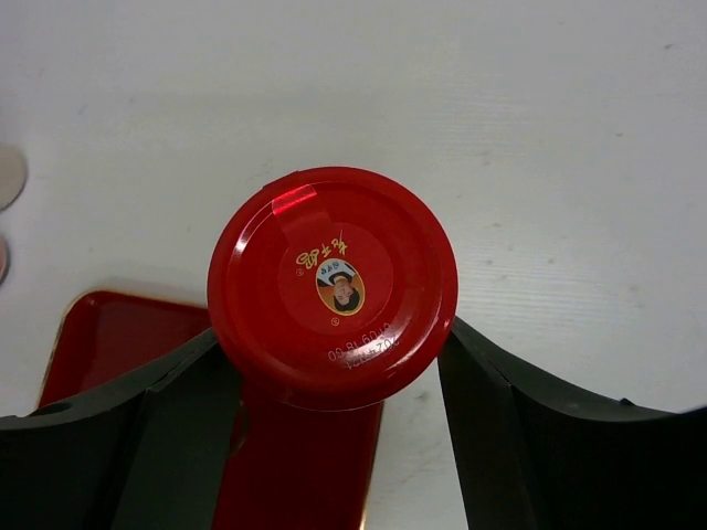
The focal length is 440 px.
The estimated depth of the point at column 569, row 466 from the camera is 2.2 inches.
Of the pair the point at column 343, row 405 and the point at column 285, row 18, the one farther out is the point at column 285, row 18.
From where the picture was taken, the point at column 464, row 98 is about 13.8 inches away.
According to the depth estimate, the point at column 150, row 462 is 3.1 inches from the camera.
